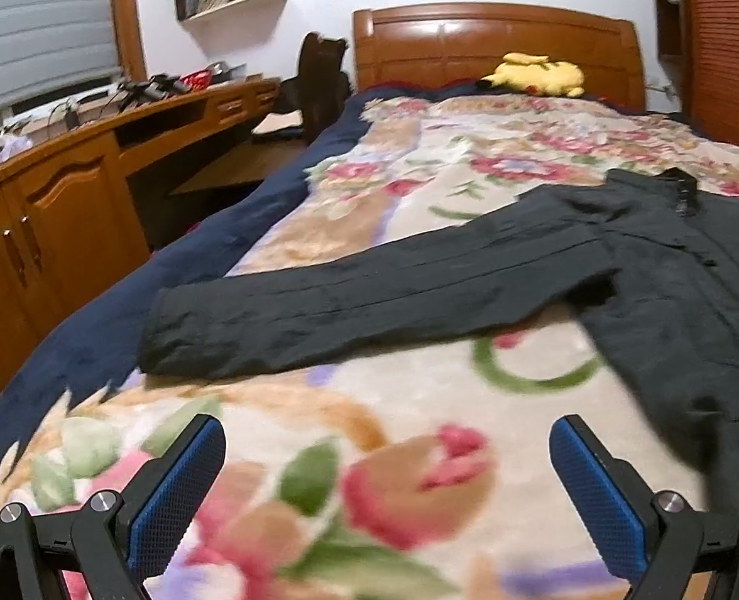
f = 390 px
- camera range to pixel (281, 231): 18 inches
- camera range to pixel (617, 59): 51 inches
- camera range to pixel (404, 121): 43 inches
